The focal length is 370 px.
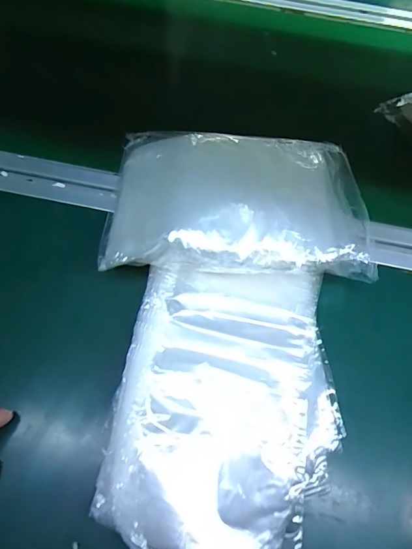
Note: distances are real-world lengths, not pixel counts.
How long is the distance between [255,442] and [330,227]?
161 millimetres

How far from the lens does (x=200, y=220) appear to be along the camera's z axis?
0.875ft

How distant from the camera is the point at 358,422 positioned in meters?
0.313

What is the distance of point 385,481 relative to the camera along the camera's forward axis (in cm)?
30.0

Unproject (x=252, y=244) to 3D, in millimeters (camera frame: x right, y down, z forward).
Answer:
(33, -21, 265)

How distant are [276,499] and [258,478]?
15mm

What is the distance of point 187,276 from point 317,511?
17.2cm

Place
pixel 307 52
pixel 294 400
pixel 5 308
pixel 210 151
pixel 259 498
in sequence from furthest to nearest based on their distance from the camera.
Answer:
pixel 307 52 → pixel 5 308 → pixel 210 151 → pixel 294 400 → pixel 259 498

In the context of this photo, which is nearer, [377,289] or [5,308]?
[377,289]

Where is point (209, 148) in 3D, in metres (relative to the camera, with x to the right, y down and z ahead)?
(0.003, -0.102, 0.303)

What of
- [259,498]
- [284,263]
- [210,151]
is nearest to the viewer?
[259,498]

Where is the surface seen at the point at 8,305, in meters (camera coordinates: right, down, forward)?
(-0.208, 0.033, 0.392)

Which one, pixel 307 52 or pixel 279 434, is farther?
pixel 307 52

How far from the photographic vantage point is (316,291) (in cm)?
28.4

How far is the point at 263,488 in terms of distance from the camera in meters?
0.220

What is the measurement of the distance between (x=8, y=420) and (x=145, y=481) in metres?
0.096

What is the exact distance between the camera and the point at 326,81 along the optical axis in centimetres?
45.7

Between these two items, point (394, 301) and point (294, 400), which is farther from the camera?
point (394, 301)

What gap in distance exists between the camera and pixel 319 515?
0.747 ft

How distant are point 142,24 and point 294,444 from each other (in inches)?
23.36

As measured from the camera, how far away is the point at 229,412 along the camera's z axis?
24.0cm

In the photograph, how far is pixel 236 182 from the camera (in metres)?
0.289

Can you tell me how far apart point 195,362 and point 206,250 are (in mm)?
77
